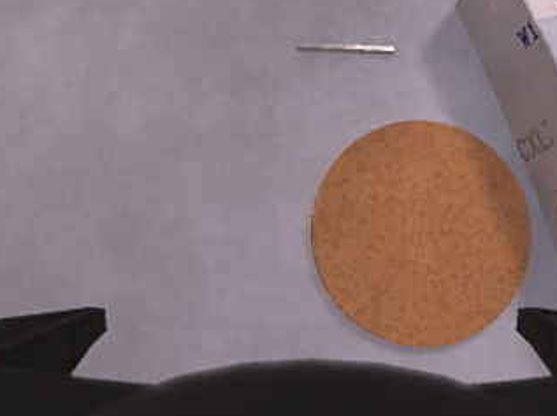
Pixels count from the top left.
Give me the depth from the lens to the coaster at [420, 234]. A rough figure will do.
19cm

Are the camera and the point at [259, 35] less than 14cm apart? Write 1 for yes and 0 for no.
0

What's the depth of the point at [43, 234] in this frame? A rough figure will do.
20cm

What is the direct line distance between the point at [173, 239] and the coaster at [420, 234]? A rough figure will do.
9cm

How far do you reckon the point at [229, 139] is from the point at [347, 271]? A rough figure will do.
7cm

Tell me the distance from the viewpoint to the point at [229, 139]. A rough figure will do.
20cm

